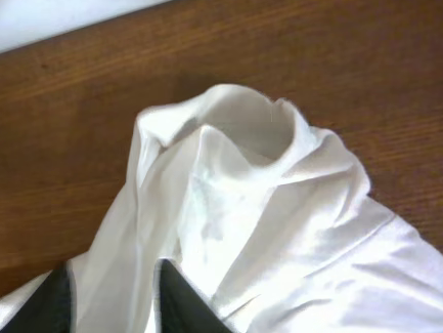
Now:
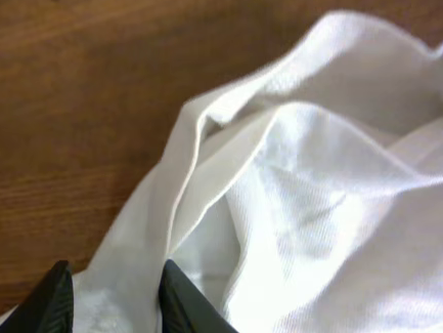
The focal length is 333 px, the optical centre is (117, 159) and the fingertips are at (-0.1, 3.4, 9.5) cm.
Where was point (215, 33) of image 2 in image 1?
[152, 91]
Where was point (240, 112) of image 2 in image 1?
[176, 136]
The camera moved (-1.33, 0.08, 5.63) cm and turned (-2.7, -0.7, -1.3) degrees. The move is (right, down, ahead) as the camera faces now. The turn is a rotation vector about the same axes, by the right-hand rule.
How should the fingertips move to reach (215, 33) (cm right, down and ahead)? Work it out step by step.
In image 1: (152, 91)
Lens distortion: small
Without the rotation = (152, 91) rotated by (2.7, 0.7, 1.3) degrees = (158, 75)
Parallax in x = 158 − 215 = -57 px
Pixels from centre = 158 − 117 = 41 px
Depth = (focal length × move right − pixels from centre × move ahead) ÷ parallax = (333 × (-1.33) − 41 × 5.63) ÷ (-57) = (-442.89 − 230.83) ÷ (-57) = -673.72 ÷ (-57) = 11.8 cm
Right of the camera = (x − centre x) × depth ÷ focal length = (215 − 117) × 11.8 ÷ 333 = 3.5 cm
Down from the camera = (y − centre y) × depth ÷ focal length = (33 − 159) × 11.8 ÷ 333 = -4.5 cm
From the fingertips = (right, down, depth) − fingertips = (3.5, -4.5, 11.8) − (-0.1, 3.4, 9.5) = (3.6, -7.9, 2.3) cm
Between the fingers? no
